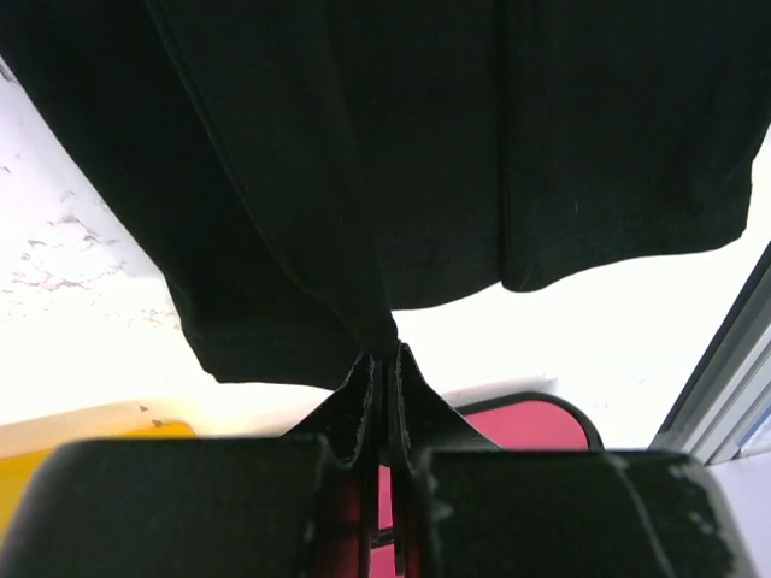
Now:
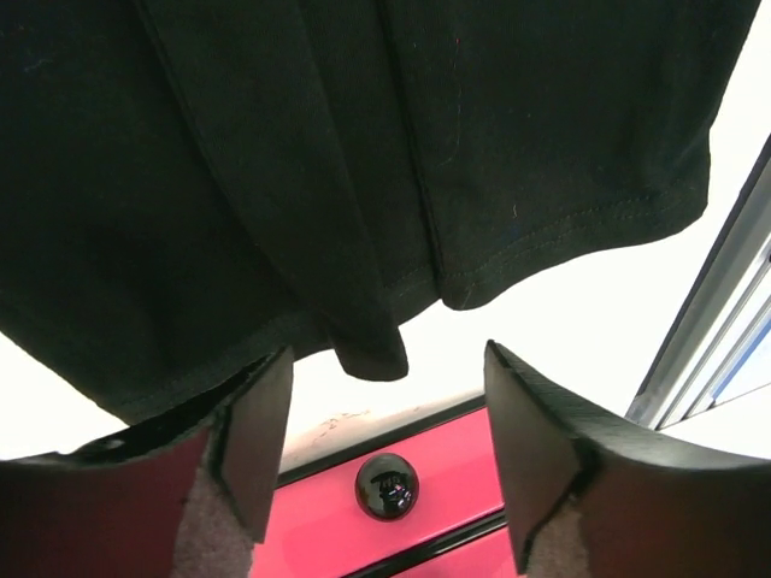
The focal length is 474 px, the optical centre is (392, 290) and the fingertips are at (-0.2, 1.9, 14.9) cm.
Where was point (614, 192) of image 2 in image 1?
[663, 203]
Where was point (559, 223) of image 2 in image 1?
[613, 225]
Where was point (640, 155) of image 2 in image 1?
[689, 173]
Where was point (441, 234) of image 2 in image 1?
[512, 218]
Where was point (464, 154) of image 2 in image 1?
[543, 150]
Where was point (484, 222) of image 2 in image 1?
[550, 213]
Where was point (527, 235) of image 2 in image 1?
[583, 231]
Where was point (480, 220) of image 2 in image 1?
[546, 211]
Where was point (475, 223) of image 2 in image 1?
[541, 212]
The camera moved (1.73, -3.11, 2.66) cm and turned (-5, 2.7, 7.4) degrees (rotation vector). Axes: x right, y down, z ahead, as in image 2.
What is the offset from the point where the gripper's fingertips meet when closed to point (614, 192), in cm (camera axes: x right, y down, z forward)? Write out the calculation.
Same point in image 1: (663, 203)
Lens distortion: small
Without the rotation = (663, 203) rotated by (5, -2.7, -7.4) degrees = (624, 129)
Disparity in y = 129 − 192 = -63 px
Pixels from centre = 129 − 290 = -161 px
Depth = (focal length × move down − pixels from centre × move ahead) ÷ disparity = (474 × (-3.11) − (-161) × 2.66) ÷ (-63) = (-1474.14 − (-428.26)) ÷ (-63) = -1045.88 ÷ (-63) = 16.6 cm
Right of the camera = (x − centre x) × depth ÷ focal length = (614 − 392) × 16.6 ÷ 474 = 7.8 cm
Down from the camera = (y − centre y) × depth ÷ focal length = (192 − 290) × 16.6 ÷ 474 = -3.4 cm
Offset = (right, down, depth) − fingertips = (7.8, -3.4, 16.6) − (-0.2, 1.9, 14.9) = (8.0, -5.3, 1.7) cm
Between the fingers? no
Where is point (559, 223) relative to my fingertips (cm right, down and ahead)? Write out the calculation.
Same point in image 1: (613, 225)
Lens distortion: small
Without the rotation = (613, 225) rotated by (5, -2.7, -7.4) degrees = (577, 157)
Disparity in y = 157 − 223 = -66 px
Pixels from centre = 157 − 290 = -133 px
Depth = (focal length × move down − pixels from centre × move ahead) ÷ disparity = (474 × (-3.11) − (-133) × 2.66) ÷ (-66) = (-1474.14 − (-353.78)) ÷ (-66) = -1120.36 ÷ (-66) = 17.0 cm
Right of the camera = (x − centre x) × depth ÷ focal length = (559 − 392) × 17.0 ÷ 474 = 6.0 cm
Down from the camera = (y − centre y) × depth ÷ focal length = (223 − 290) × 17.0 ÷ 474 = -2.4 cm
Offset = (right, down, depth) − fingertips = (6.0, -2.4, 17.0) − (-0.2, 1.9, 14.9) = (6.2, -4.3, 2.1) cm
Between the fingers? no
